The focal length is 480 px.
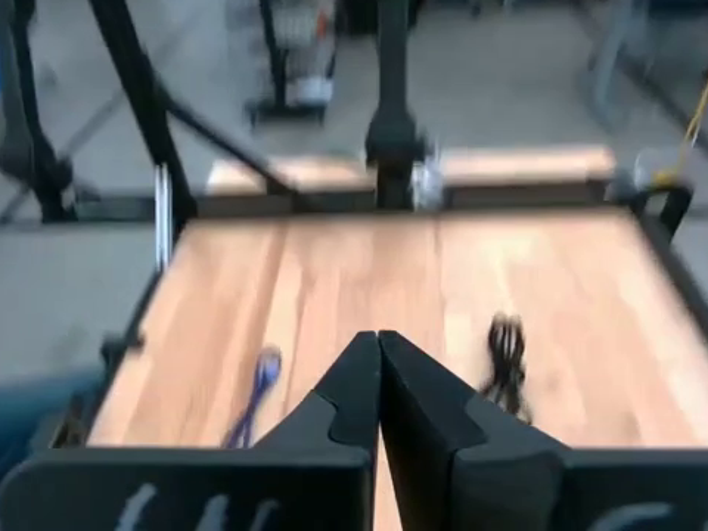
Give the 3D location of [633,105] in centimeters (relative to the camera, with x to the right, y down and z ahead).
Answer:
(150.0, -86.1, 264.8)

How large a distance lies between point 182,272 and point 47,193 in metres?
0.296

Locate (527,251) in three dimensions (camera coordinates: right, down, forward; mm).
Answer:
(250, -20, 708)

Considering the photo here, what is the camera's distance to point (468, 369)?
1.865ft

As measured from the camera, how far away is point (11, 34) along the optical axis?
664 mm

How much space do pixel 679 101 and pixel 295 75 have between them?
209.7 cm

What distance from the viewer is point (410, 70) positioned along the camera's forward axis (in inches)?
125.19

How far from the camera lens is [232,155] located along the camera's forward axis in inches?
28.67

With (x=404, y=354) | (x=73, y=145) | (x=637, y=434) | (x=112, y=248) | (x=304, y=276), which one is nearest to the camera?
(x=404, y=354)

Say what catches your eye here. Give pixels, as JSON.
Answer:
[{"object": "blue-purple cable", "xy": [252, 398]}, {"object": "black cable", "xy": [502, 354]}]

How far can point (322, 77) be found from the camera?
9.189 ft

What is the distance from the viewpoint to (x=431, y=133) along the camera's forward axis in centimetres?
256.8

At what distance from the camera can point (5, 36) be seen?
665 millimetres

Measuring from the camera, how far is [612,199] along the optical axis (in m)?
0.755

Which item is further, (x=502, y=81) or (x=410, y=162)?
(x=502, y=81)

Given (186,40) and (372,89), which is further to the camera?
(186,40)

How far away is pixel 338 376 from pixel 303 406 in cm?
1.2

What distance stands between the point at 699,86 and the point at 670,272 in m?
2.747
